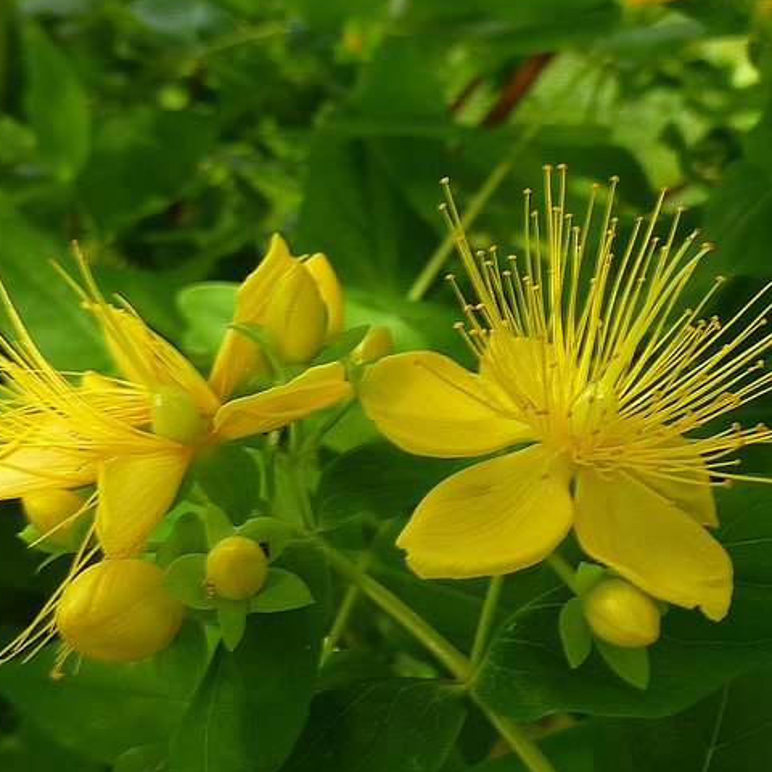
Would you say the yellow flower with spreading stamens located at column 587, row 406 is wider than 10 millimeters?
yes
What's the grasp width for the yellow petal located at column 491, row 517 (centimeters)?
0.7 centimeters
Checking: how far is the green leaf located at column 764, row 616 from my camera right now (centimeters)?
9.8 centimeters
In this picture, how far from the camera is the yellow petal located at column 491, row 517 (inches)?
3.9 inches
